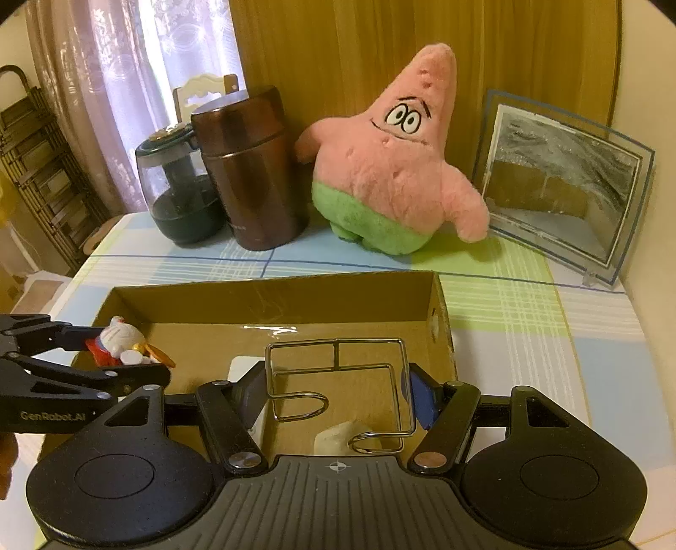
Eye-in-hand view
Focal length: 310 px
Depth of the point at (298, 95) from the viewer? Give it in inches. Number only.
13.5
Verify: the point at (600, 199) has smaller depth from the camera than the point at (263, 46).
yes
Check if the point at (461, 369) is closer to camera than the point at (406, 237).
yes
Any idea how far the point at (461, 369) is from the point at (406, 237)? Give it in inches. Number only.
5.6
What distance separates the point at (467, 259) from the point at (600, 199)? Give it in inches. Number only.
7.2
So how far away from us is the point at (269, 92) in this picture? Give it in inches. Number only.
11.3
Not the pixel distance, the real one: how far is the point at (269, 92) from the point at (263, 46)? Give it in inches. Number only.
3.6
I want to know how far the point at (467, 259) is from the camera. Give it in inches. Number only.
13.3
